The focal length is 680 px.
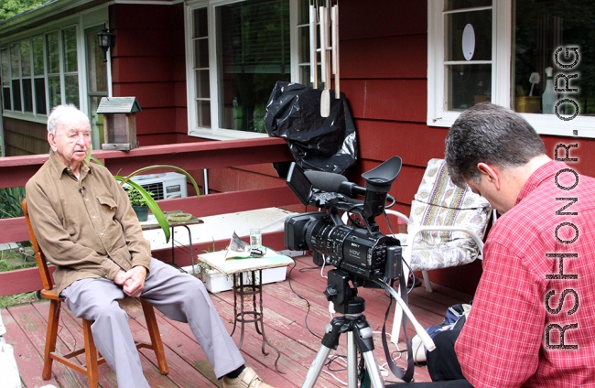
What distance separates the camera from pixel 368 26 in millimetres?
4379

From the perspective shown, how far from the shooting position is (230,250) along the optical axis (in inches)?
130

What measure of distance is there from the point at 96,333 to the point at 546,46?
96.3 inches

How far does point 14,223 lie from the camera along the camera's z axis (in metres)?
3.65

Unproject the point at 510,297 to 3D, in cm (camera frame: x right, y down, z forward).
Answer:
(40, 20, 129)

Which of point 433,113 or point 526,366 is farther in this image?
point 433,113

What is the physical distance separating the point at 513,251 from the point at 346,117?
3321mm

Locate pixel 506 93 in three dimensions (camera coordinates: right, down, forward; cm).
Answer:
(108, -52, 350)

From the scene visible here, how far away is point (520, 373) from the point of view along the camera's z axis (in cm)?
132

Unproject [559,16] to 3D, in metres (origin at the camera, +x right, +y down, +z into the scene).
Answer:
(1.24, -0.84, 3.22)

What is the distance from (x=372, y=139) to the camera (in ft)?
14.6

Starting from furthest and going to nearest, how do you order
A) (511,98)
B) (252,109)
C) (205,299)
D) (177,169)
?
(252,109) > (177,169) > (511,98) > (205,299)

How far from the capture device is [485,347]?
134cm

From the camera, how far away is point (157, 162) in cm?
425

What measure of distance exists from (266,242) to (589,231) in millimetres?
3409

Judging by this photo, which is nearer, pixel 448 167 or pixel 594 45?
pixel 448 167

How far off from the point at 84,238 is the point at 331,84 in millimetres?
2450

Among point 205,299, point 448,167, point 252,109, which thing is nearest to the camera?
point 448,167

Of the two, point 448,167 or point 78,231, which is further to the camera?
point 78,231

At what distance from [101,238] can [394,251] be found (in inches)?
61.3

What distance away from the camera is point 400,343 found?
3242mm

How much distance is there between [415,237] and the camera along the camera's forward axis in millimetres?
3568

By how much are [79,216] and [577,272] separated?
210cm
